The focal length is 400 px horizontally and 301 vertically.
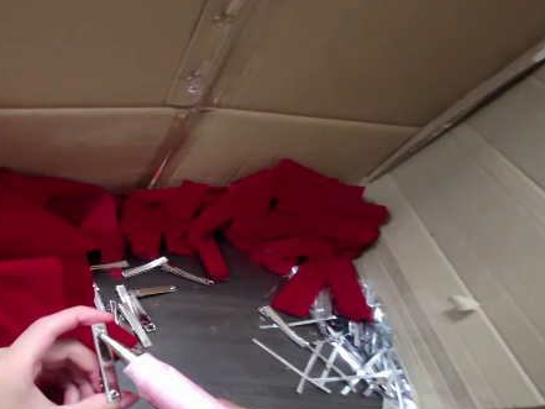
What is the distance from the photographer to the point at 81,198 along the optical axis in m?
0.465

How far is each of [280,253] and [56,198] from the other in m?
0.282

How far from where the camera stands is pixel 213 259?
1.589 ft

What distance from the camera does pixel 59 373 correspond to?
8.63 inches

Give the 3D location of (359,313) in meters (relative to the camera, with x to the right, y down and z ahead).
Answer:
(0.081, 0.148, 0.492)

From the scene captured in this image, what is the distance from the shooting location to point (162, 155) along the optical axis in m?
0.506

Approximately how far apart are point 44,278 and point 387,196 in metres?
0.435

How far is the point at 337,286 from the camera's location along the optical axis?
20.13 inches

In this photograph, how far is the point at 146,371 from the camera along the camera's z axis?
0.195 m

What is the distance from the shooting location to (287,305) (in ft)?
1.583

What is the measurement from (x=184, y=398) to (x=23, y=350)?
0.085 meters

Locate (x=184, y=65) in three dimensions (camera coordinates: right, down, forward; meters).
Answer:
(-0.076, -0.172, 0.404)

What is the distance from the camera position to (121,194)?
0.530 metres

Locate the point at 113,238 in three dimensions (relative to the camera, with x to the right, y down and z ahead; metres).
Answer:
(-0.161, 0.048, 0.441)

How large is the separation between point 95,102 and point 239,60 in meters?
0.139

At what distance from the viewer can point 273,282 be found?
1.700ft
